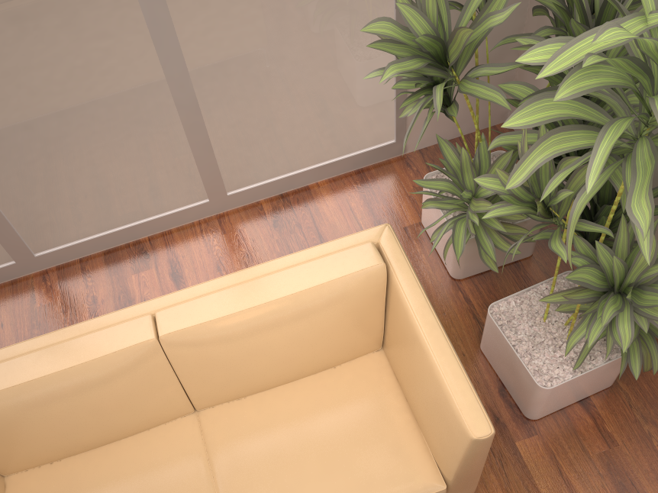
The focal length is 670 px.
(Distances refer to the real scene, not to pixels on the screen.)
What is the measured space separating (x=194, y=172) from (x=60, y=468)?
154 cm

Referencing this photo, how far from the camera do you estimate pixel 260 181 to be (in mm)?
3512

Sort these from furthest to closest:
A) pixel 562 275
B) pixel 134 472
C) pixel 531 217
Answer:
1. pixel 562 275
2. pixel 134 472
3. pixel 531 217

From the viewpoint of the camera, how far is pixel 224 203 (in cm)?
353

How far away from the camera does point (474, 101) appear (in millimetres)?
3610

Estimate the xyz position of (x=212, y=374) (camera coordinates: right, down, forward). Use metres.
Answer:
(-0.41, 0.45, 2.34)

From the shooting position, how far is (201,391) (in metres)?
2.40

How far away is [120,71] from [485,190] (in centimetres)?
152

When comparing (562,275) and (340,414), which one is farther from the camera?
(562,275)

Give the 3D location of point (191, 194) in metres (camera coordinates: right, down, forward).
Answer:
(-0.69, -0.26, 3.42)

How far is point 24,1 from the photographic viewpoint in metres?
2.47

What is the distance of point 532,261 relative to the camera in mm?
3240

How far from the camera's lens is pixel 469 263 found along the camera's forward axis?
312 centimetres

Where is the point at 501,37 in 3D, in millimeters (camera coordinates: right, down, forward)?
(812, -977, 3353)

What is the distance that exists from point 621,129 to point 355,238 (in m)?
1.12

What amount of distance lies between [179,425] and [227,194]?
1.41 m

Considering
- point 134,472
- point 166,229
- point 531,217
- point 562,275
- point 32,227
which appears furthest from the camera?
point 166,229

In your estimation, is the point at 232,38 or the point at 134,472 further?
the point at 232,38

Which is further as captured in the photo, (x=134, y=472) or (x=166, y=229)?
(x=166, y=229)

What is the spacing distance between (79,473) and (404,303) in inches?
52.3

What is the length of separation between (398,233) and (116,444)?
5.60ft

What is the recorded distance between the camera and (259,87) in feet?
10.1

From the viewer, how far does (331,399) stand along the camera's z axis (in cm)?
245
